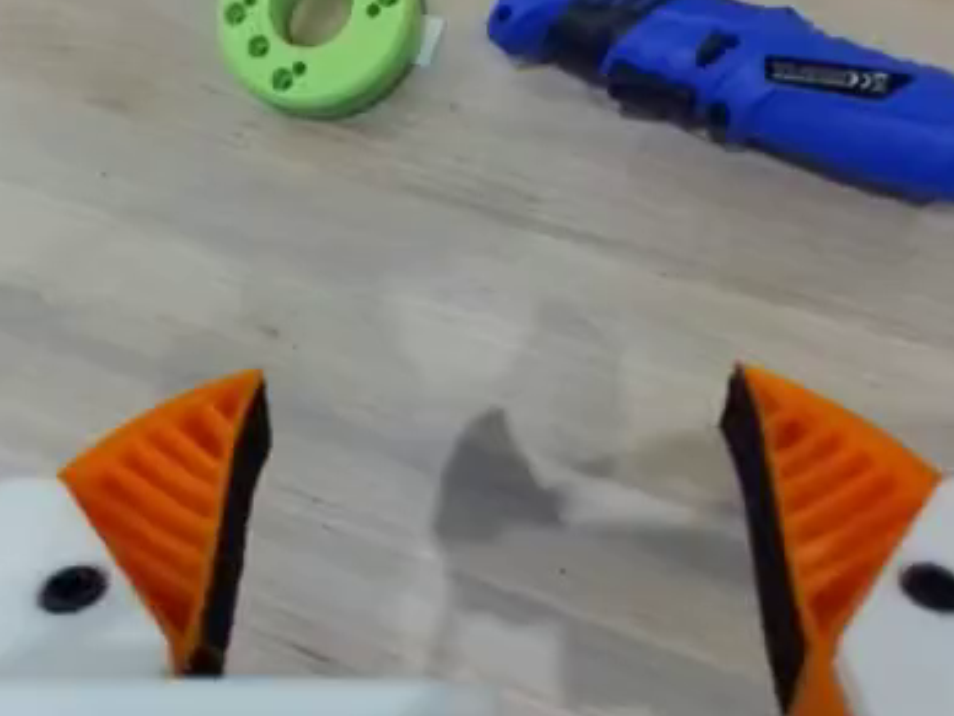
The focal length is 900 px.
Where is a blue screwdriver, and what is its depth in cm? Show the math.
Location: (724, 65)
Opposite edges: (769, 150), (808, 23)
Apparent size = √((808 - 769)² + (150 - 23)²) = 133 px
Physical size ≈ 4.8 cm
Distance = focal length · physical size / apparent size = 900 · 4.8 / 133 = 32.5 cm
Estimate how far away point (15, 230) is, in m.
0.423
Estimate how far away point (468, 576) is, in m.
0.376
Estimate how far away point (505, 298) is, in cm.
38.3
